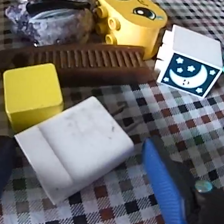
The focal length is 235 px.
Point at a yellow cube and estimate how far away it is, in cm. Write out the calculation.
Position in the image: (32, 94)
Opposite edges: (4, 104), (61, 89)
Span in the image = sqrt((61 - 4)^2 + (104 - 89)^2) = 59 px
Physical span ≈ 3.0 cm
Distance = focal length * physical span / span in the image = 235 * 3.0 / 59 = 11.9 cm
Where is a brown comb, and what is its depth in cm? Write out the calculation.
Position in the image: (85, 63)
Opposite edges: (75, 43), (77, 87)
Span in the image = sqrt((77 - 75)^2 + (87 - 43)^2) = 44 px
Physical span ≈ 2.8 cm
Distance = focal length * physical span / span in the image = 235 * 2.8 / 44 = 15.0 cm
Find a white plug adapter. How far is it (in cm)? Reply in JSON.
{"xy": [75, 147], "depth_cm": 10.3}
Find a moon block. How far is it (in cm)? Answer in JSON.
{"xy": [191, 63], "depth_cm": 13.5}
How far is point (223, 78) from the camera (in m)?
0.165
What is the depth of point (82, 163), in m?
0.099
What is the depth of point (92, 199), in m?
0.107
